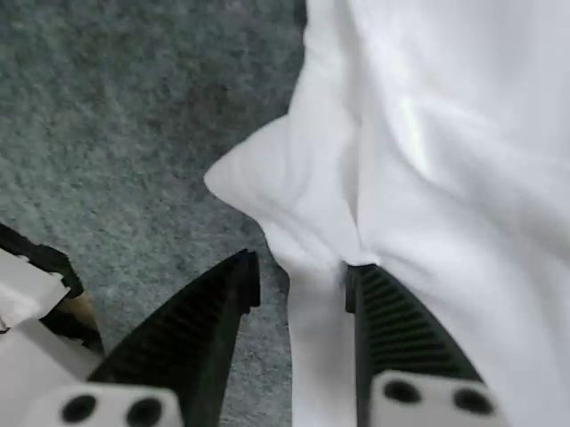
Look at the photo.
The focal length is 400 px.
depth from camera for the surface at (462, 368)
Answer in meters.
Somewhere near 0.08 meters.
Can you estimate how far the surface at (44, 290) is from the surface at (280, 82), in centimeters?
Around 13 centimeters.
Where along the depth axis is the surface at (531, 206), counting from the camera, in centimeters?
I'd say 9 centimeters.
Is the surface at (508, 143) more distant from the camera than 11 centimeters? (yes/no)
No
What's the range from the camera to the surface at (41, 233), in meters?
Approximately 0.16 meters.
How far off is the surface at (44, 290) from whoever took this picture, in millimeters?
The camera is 162 millimeters from the surface at (44, 290).
